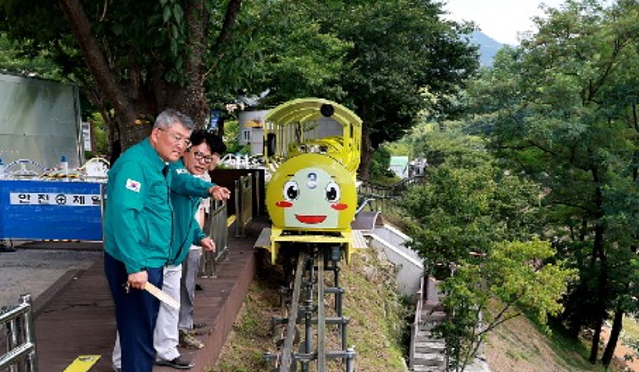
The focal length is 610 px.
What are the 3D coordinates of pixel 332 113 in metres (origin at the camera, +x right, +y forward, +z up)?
(0.22, 9.74, 1.14)

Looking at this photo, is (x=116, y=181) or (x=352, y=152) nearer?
(x=116, y=181)

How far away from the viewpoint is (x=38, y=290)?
27.6 ft

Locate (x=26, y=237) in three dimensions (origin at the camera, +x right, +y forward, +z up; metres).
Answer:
(-4.90, 10.59, -0.87)

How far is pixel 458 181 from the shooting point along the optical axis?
1612 cm

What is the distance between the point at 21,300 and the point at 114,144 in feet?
25.6

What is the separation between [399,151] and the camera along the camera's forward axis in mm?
68166

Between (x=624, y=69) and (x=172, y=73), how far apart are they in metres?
19.6

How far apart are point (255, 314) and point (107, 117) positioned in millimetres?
4505

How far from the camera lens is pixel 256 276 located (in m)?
9.55

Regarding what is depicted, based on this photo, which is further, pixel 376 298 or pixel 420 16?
pixel 420 16

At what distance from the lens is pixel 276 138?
11.3 m

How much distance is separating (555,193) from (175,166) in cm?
2023

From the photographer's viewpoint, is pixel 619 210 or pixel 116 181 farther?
pixel 619 210

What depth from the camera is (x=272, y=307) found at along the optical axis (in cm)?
889

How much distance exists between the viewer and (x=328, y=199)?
8.08 meters

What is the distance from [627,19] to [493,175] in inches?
294

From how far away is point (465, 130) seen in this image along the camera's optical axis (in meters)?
29.3

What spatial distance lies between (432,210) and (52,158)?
880 centimetres

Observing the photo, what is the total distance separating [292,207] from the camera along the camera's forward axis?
8105 mm

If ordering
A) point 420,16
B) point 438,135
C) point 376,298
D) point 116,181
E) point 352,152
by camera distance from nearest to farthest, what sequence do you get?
point 116,181
point 352,152
point 376,298
point 420,16
point 438,135

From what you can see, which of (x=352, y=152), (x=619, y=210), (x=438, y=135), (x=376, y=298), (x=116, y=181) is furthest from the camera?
(x=438, y=135)

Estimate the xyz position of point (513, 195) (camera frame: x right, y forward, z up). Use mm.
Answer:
(5870, 18186, -270)
